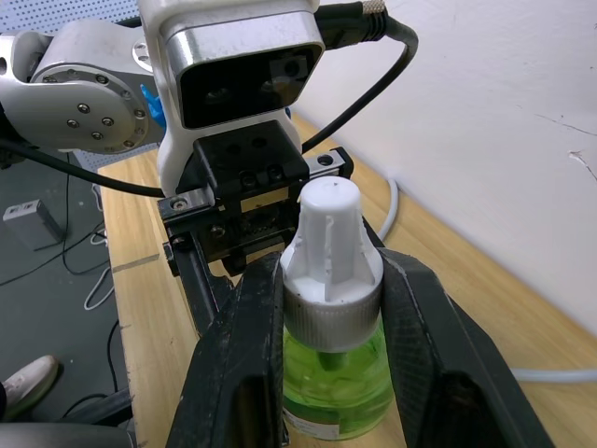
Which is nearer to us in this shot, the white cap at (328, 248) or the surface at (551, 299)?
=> white cap at (328, 248)
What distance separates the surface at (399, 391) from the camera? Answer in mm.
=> 75
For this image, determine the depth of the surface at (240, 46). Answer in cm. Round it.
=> 9
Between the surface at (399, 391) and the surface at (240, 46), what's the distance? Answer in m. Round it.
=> 0.09
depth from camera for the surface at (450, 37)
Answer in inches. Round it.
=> 11
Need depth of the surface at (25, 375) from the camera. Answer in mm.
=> 876
